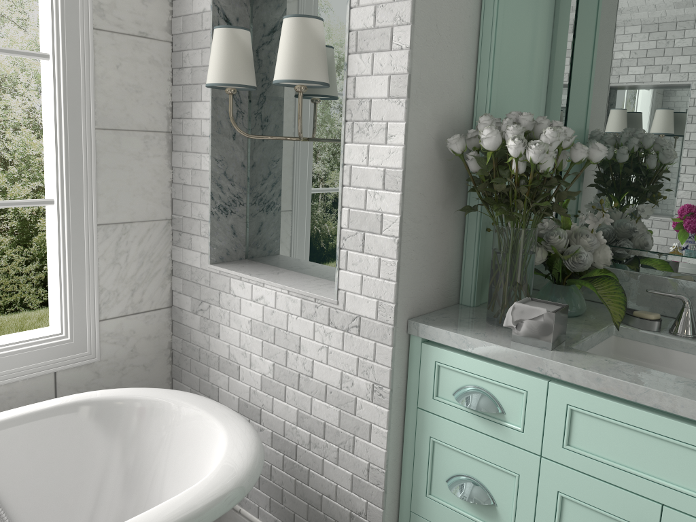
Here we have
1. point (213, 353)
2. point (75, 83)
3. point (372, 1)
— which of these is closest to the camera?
point (372, 1)

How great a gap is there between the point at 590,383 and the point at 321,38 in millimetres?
1256

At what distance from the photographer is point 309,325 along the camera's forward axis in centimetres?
205

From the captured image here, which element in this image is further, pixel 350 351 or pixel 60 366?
pixel 60 366

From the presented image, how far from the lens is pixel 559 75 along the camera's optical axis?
2.19 metres

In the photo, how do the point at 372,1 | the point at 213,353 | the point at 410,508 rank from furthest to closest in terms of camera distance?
the point at 213,353, the point at 410,508, the point at 372,1

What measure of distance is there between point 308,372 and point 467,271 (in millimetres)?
647

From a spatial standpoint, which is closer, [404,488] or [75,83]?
[404,488]

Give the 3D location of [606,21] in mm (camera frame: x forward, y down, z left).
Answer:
(2081, -740, -894)

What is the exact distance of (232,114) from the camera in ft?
7.18

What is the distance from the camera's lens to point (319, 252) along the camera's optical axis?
2.25 metres

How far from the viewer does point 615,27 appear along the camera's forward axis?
206cm

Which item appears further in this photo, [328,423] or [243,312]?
[243,312]

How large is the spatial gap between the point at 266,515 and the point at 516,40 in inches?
76.9

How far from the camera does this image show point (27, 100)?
22.3 ft

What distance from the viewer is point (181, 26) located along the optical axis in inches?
94.7

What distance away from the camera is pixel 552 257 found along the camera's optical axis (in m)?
1.94

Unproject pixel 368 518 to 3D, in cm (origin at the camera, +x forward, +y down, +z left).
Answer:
(194, 91, -7)

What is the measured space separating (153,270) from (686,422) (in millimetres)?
1995

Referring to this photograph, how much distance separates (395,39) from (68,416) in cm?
162

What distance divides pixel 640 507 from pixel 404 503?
0.75 meters

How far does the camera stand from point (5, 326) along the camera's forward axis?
696cm

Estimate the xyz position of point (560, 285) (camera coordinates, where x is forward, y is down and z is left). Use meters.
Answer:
(1.98, 0.16, -0.70)
